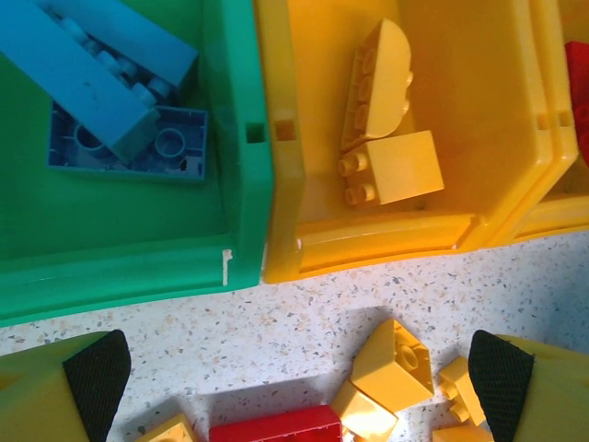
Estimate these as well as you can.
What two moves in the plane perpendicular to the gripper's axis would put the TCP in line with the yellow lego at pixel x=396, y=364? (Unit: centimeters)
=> right 4.8 / down 7.2
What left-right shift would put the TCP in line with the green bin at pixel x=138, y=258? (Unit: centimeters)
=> left 6.1
